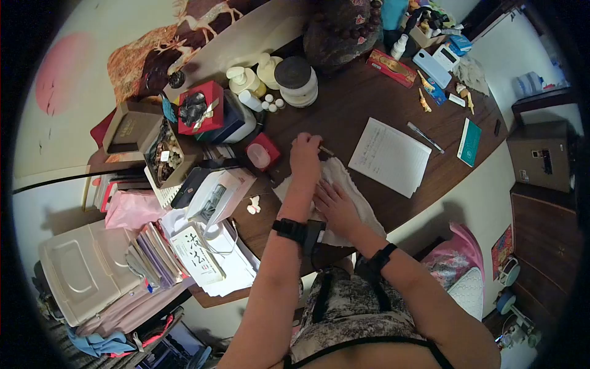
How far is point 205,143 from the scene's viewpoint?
0.41 metres

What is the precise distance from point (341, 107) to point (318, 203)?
0.858 ft

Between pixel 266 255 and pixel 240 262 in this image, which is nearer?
pixel 266 255

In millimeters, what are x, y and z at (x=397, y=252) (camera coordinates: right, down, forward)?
(212, 141, 366)

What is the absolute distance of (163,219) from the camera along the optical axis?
0.54 m

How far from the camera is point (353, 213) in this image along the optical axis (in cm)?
46.2

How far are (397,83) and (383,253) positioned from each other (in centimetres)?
45.0

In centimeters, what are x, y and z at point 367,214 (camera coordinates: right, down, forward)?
(17.4, 6.7, 48.0)

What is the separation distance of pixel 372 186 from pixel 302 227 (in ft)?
0.77

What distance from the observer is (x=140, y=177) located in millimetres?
470

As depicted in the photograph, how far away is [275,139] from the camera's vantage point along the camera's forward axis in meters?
0.50

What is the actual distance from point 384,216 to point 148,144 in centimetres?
63.3

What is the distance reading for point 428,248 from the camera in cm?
118.4

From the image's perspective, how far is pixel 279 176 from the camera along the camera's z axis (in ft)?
1.68

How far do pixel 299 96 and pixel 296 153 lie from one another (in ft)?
0.43

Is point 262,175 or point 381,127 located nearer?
point 381,127

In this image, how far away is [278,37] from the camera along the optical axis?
0.35m

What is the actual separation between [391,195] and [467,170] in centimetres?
29.6

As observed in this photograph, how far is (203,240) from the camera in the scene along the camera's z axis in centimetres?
52.1

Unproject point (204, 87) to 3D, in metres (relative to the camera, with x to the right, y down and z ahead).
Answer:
(-0.186, -0.194, 0.292)
